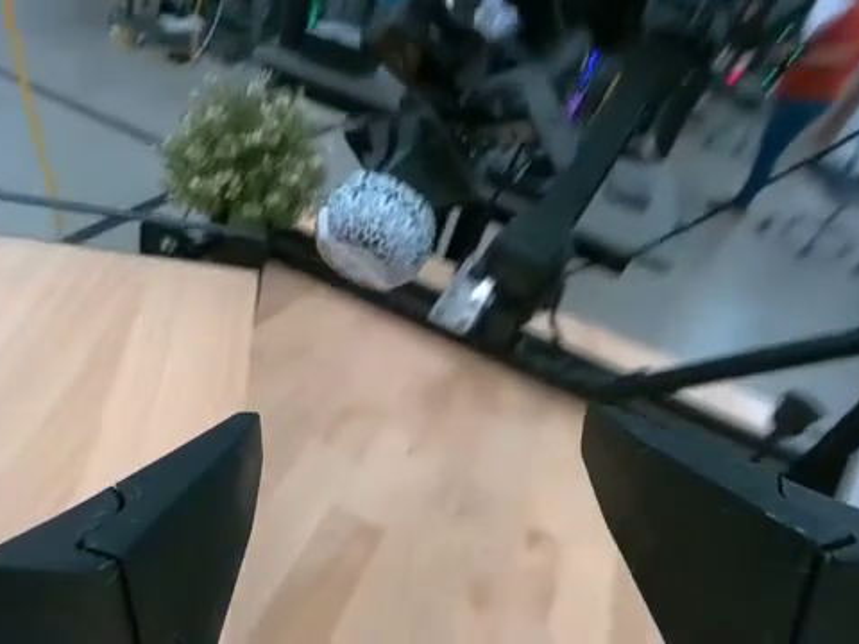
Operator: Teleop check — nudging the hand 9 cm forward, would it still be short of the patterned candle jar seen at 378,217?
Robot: Yes
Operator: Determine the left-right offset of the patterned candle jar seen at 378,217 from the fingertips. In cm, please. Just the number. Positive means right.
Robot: -0.3
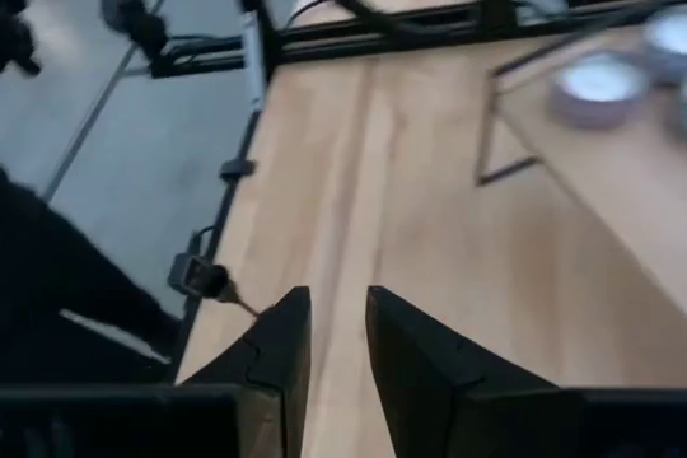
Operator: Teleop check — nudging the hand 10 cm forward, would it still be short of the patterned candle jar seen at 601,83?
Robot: Yes
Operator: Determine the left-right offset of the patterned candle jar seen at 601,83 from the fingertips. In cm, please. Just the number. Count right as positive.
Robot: 23.3
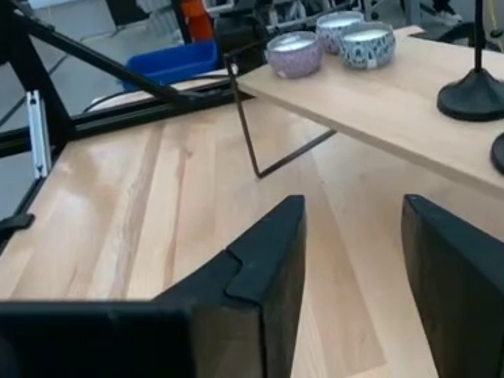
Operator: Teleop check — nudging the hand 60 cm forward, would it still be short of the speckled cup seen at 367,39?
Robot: No
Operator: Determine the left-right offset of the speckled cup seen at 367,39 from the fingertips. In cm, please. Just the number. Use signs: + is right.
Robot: 5.1
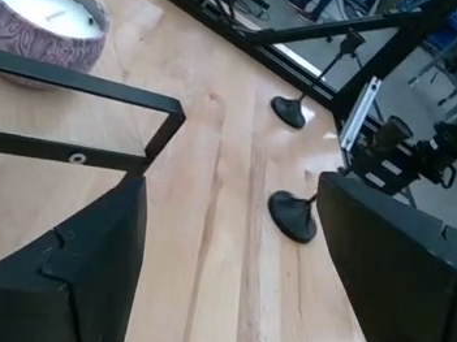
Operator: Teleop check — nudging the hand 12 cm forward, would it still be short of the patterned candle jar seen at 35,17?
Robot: No
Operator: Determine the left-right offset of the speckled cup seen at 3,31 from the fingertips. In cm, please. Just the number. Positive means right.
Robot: -8.7
